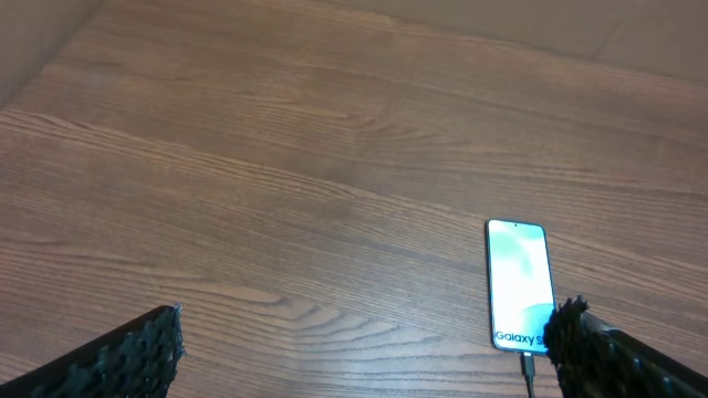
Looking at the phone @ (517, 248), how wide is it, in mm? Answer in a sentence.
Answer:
For the phone @ (517, 248), the width is 77 mm.
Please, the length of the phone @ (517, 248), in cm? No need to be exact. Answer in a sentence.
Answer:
Along its longest axis, the phone @ (517, 248) measures 15 cm.
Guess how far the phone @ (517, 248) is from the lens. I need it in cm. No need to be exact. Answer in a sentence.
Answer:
From the viewpoint of this photo, the phone @ (517, 248) is 45 cm away.
